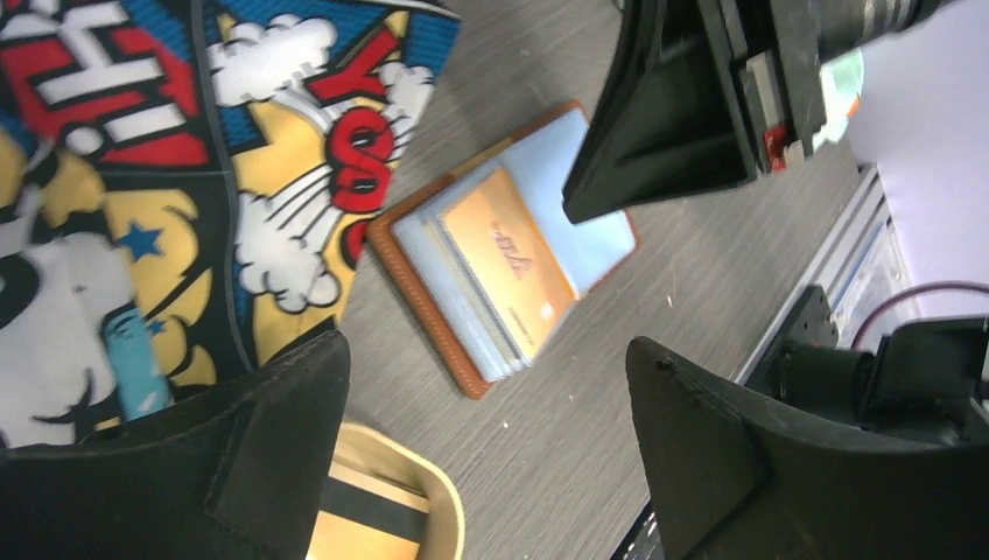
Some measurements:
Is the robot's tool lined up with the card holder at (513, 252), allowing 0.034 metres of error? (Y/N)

N

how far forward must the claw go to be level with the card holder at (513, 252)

Roughly 9.3 centimetres.

